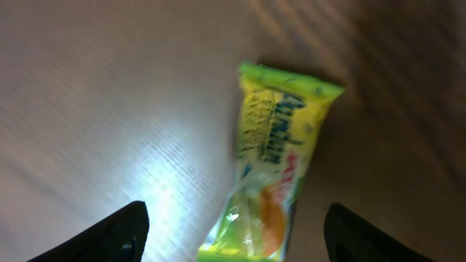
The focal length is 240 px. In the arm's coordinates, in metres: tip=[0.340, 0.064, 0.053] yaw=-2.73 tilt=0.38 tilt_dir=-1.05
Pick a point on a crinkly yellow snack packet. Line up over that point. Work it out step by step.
Crinkly yellow snack packet: at (288, 97)
Spot straight below the gripper: (235, 187)
Offset right in the image: about 0.028 m
Offset up in the image: about 0.050 m
Image right, in the arm's axes = (cos(yaw), sin(yaw)) = (cos(-2.73), sin(-2.73)) = (-0.916, -0.400)
Image up, in the arm's axes = (-sin(yaw), cos(yaw)) = (0.400, -0.916)
Move = offset right * image right + offset up * image up = 0.028 * (-0.916, -0.400) + 0.050 * (0.400, -0.916) = (-0.006, -0.057) m
Target = tip + move = (0.340, 0.064) + (-0.006, -0.057) = (0.334, 0.007) m
Distance to move = sqrt((-0.006)^2 + (-0.057)^2) = 0.057 m
Lined up before the move (within 0.02 m)? 0.057 >= 0.02, so no
